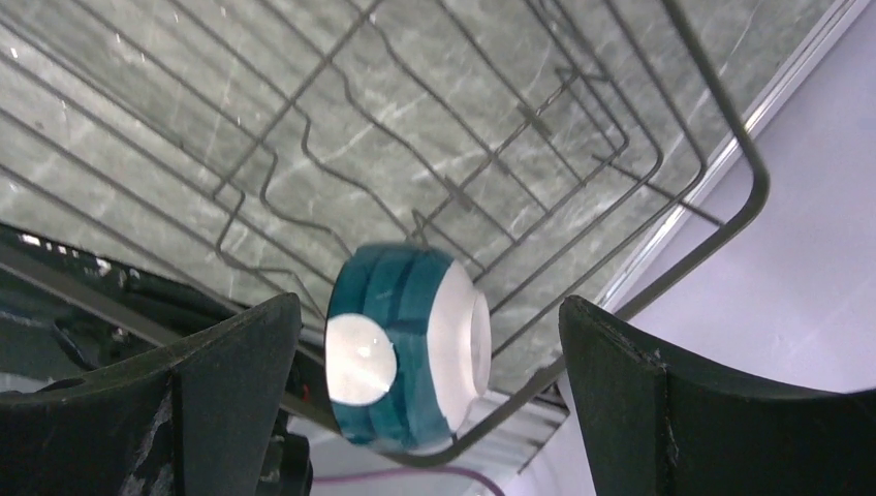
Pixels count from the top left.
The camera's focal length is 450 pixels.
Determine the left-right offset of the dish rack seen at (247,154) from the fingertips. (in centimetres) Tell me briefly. Best guess: 11.7 cm to the left.
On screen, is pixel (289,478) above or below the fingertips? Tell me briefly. In the image, pixel (289,478) is below the fingertips.
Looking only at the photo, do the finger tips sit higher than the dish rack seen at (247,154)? No.
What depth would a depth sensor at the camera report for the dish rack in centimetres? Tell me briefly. About 27.5 cm.
